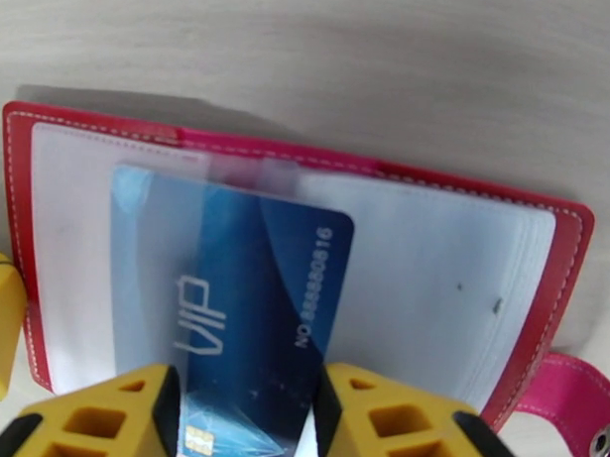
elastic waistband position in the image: elastic waistband not visible
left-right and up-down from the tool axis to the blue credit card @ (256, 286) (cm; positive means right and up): [-0.2, 2.4]
